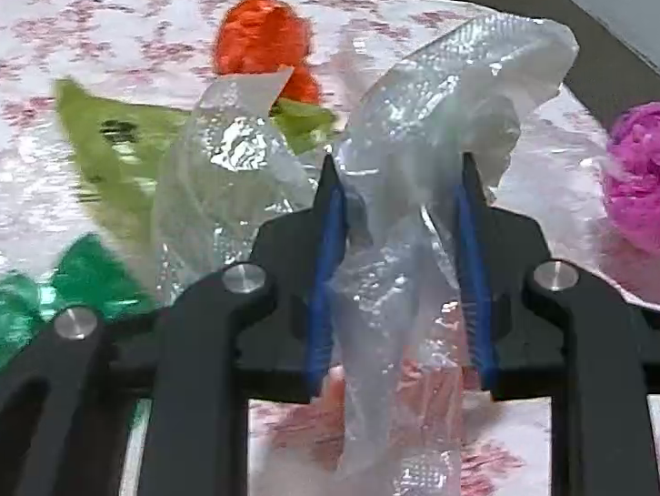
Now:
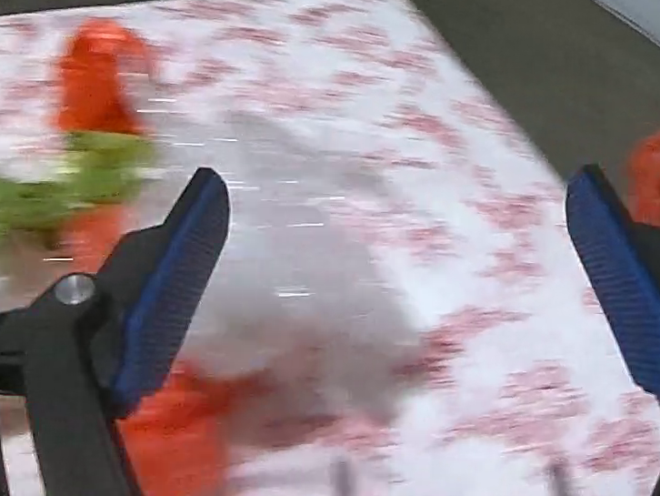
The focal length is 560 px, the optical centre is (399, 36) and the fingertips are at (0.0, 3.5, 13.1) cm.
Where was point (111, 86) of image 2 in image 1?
[293, 59]
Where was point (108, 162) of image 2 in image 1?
[296, 133]
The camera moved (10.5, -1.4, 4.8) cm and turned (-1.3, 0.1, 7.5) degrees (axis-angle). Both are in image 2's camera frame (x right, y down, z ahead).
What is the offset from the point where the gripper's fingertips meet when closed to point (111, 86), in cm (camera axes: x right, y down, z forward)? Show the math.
Match in image 1: (293, 59)
Lens distortion: too large to triangulate
Depth by eye ~ 29.9 cm
Right of the camera ~ -17.1 cm
Down from the camera ~ 3.0 cm
Offset = (right, down, depth) - fingertips = (-17.1, 3.0, 29.9) - (0.0, 3.5, 13.1) = (-17.1, -0.5, 16.8) cm
Between the fingers? no
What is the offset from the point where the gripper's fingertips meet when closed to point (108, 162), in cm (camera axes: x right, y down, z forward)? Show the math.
Match in image 1: (296, 133)
Lens distortion: too large to triangulate
Depth by eye ~ 25.8 cm
Right of the camera ~ -15.2 cm
Down from the camera ~ 6.6 cm
Offset = (right, down, depth) - fingertips = (-15.2, 6.6, 25.8) - (0.0, 3.5, 13.1) = (-15.2, 3.1, 12.7) cm
Between the fingers? no
